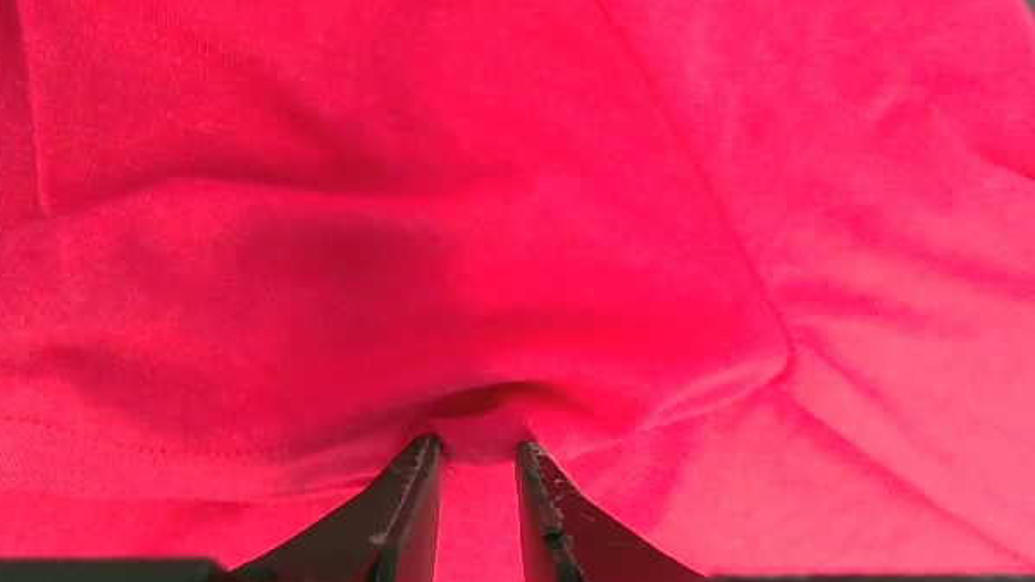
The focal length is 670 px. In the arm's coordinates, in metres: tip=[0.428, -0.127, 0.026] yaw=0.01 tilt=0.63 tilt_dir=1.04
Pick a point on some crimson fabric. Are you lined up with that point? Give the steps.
Crimson fabric: at (677, 219)
Going straight down, the gripper lands at: (472, 456)
Error right in the picture ≈ 0.047 m
Error up in the picture ≈ 0.053 m
Picture right, in the arm's axes = (cos(yaw), sin(yaw)) = (cos(0.01), sin(0.01)) = (1.000, 0.010)
Picture up, in the arm's axes = (-sin(yaw), cos(yaw)) = (-0.010, 1.000)
Move = error right × picture right + error up × picture up = 0.047 × (1.000, 0.010) + 0.053 × (-0.010, 1.000) = (0.046, 0.053) m
Target = tip + move = (0.428, -0.127) + (0.046, 0.053) = (0.474, -0.074) m
Distance to move = √(0.046² + 0.053²) = 0.070 m
Lined up (within 0.02 m)? 0.070 ≥ 0.02, so no
